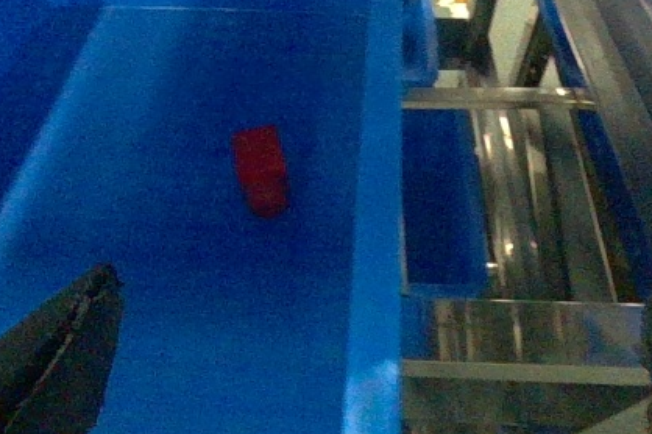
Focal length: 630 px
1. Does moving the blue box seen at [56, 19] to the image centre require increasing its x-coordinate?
yes
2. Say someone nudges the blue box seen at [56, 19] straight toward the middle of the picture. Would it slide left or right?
right
